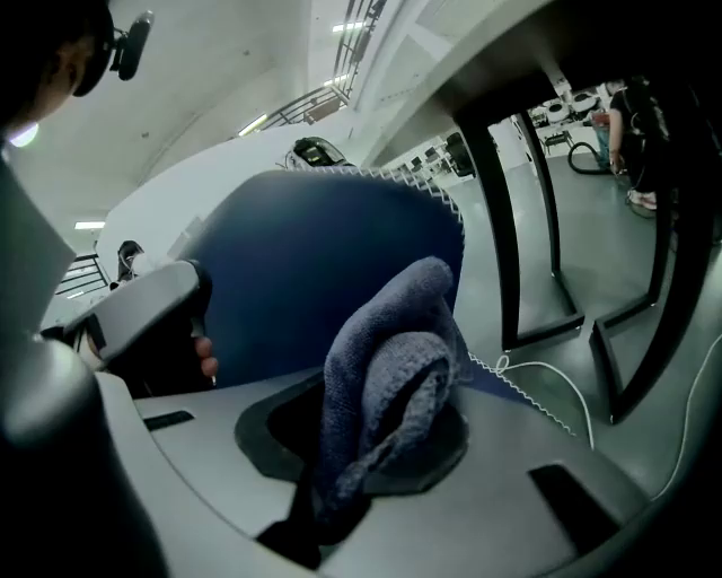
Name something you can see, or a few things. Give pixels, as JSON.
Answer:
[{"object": "bunched-up cloth", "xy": [389, 339]}]

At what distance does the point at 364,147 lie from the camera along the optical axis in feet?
14.524

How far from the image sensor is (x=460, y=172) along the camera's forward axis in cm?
267.3

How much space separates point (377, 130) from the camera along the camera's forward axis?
4392 millimetres
